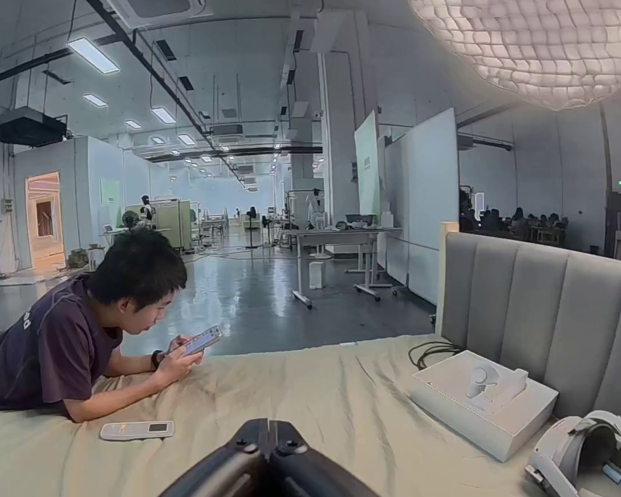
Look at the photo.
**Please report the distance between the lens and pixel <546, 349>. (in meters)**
roughly 0.582 meters

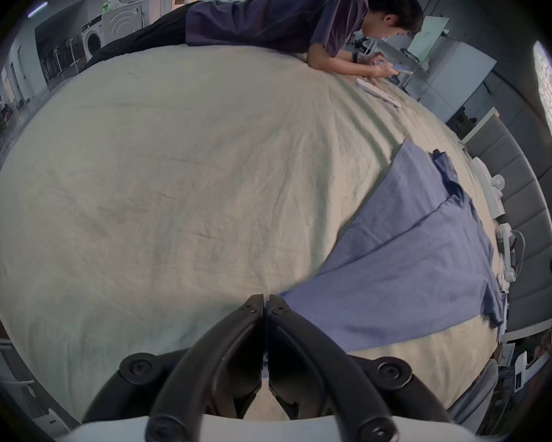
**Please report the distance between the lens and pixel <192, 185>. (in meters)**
roughly 0.138 meters

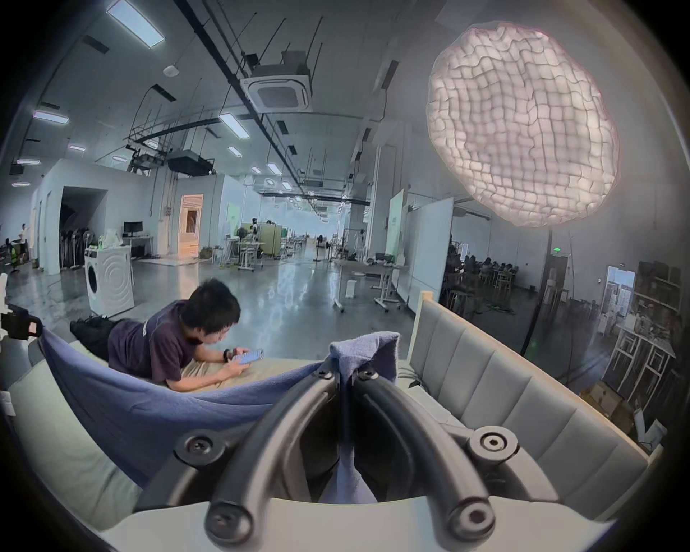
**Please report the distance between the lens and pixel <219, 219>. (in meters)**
roughly 5.774 meters

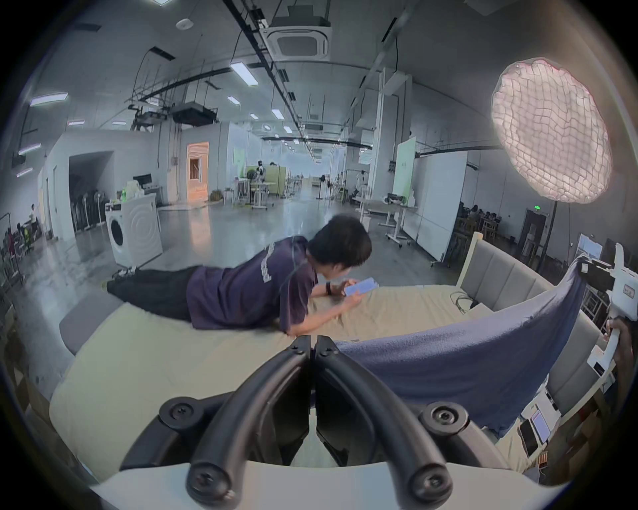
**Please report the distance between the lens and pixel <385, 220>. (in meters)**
roughly 4.921 meters

